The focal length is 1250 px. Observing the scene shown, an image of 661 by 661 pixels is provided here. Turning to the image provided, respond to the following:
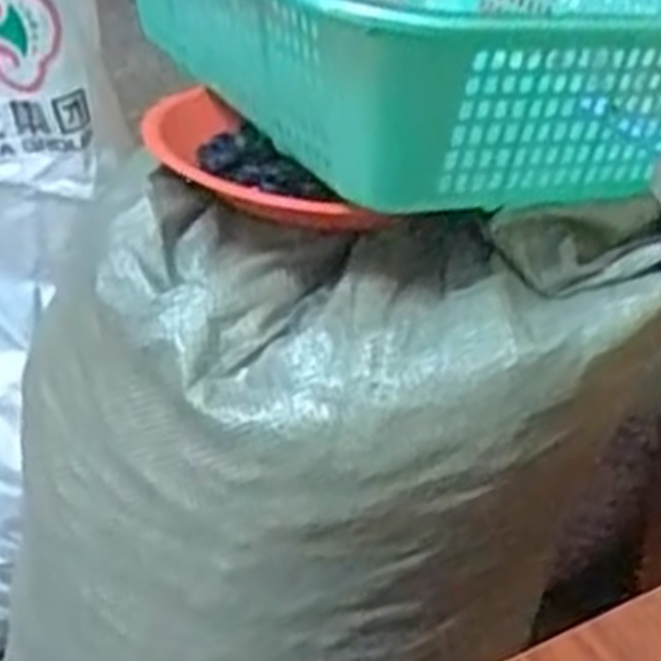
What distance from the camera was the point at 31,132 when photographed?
2.685 ft

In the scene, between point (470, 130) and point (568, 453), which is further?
point (568, 453)

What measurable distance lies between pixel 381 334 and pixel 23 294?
36.6 centimetres

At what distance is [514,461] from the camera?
59.0 centimetres

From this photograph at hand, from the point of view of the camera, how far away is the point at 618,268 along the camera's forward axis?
1.975 feet

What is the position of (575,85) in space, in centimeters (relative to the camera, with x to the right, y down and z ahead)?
(10.7, -10.7, 54.8)

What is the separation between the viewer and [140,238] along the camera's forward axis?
2.113 feet

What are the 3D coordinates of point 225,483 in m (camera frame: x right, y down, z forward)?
(-0.051, 0.074, 0.602)

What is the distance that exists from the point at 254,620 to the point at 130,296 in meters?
0.175

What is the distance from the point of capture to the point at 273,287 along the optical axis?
614 mm

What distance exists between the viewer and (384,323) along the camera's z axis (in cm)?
59.5

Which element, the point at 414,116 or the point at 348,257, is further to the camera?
the point at 348,257

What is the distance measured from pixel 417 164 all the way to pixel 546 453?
15.1 cm

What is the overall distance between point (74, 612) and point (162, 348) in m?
0.201

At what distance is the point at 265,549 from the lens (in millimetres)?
611

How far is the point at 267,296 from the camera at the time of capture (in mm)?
611

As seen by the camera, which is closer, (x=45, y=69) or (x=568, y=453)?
(x=568, y=453)

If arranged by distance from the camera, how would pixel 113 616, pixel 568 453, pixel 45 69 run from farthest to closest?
pixel 45 69, pixel 113 616, pixel 568 453

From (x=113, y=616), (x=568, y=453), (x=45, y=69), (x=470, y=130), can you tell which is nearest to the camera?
(x=470, y=130)

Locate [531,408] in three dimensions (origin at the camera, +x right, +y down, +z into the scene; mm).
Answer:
(94, 36, 579)

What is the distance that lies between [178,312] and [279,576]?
0.458ft

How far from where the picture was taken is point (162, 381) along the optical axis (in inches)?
24.05

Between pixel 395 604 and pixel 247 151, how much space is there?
248 mm
